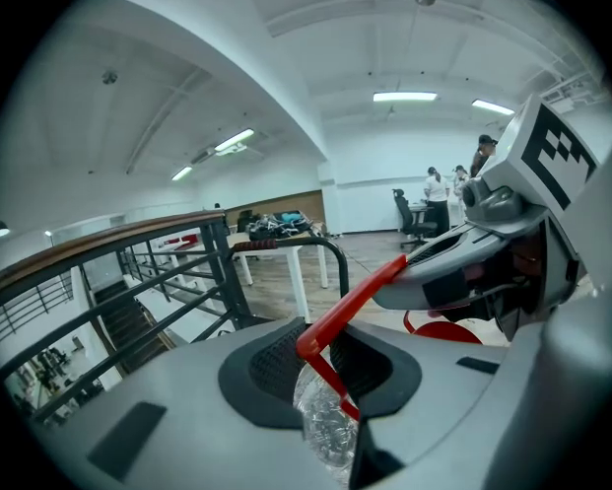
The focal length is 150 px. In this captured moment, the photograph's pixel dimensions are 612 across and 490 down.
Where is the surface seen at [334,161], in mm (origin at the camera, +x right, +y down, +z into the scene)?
(763, -2286, 3712)

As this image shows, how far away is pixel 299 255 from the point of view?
303.4 cm

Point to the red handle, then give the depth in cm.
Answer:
(349, 305), 8.4 cm

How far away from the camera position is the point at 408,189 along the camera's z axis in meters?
3.317

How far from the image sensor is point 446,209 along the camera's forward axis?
7.072 ft

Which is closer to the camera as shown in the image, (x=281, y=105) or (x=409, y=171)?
(x=281, y=105)

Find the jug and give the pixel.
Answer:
(321, 429)

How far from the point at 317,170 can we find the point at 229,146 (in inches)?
94.12

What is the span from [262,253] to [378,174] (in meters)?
3.832

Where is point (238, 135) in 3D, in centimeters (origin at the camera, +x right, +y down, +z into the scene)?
(-155.4, -246.5, 278.6)

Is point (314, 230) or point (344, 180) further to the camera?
point (344, 180)

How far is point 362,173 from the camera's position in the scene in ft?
11.773

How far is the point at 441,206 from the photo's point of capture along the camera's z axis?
2186 millimetres

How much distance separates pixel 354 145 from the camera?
340.8 cm

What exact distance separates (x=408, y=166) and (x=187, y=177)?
7.785 m

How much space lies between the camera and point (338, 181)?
387.6cm

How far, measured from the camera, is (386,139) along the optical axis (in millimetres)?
3072

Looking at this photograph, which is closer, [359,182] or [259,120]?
[259,120]

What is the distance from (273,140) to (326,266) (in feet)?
13.071
